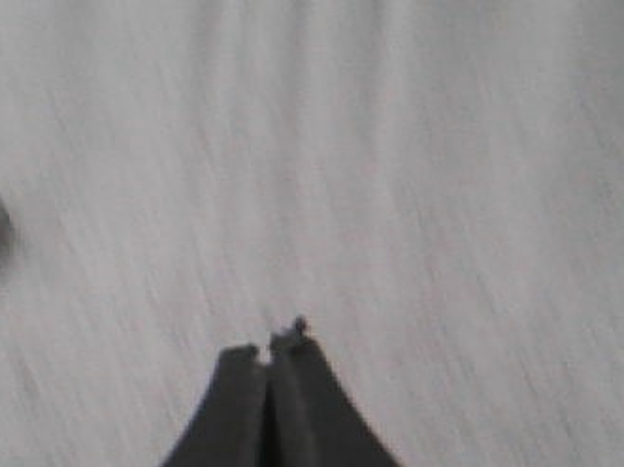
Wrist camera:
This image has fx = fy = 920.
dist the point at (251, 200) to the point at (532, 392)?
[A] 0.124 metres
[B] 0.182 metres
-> A
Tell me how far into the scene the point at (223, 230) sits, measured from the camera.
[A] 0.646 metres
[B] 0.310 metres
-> B
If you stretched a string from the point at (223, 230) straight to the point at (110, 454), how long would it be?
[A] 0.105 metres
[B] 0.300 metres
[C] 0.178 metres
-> A
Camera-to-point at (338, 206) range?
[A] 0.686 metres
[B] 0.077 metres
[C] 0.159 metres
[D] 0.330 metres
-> D
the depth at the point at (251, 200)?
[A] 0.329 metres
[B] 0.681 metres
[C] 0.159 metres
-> A
